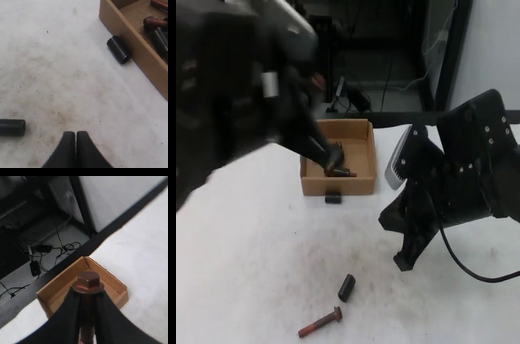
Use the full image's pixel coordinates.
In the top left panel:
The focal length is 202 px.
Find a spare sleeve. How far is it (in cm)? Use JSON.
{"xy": [118, 49], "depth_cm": 25.2}
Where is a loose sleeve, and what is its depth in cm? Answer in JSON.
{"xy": [7, 128], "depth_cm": 20.5}
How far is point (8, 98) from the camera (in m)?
0.234
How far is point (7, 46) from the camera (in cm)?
26.4
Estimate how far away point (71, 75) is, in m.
0.251
